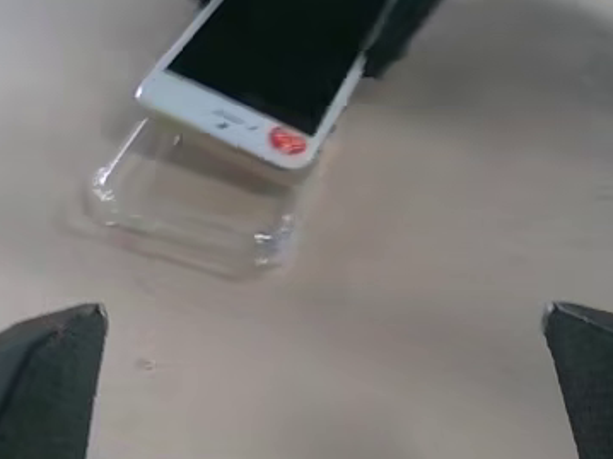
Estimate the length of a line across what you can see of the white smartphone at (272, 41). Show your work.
Real size: about 5.4 cm
Edge pixels: (205, 8), (355, 82)
Size in the image = sqrt((355 - 205)^2 + (82 - 8)^2) = 167 px
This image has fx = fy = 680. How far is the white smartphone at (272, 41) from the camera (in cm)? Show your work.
Depth = focal length * real size / size in the image = 680 * 5.4 / 167 = 22.0 cm
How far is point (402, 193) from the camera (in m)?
0.20
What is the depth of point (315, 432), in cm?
13.9
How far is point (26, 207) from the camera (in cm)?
17.1
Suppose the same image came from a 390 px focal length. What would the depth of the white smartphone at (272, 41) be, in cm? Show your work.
Depth = focal length * real size / size in the image = 390 * 5.4 / 167 = 12.6 cm
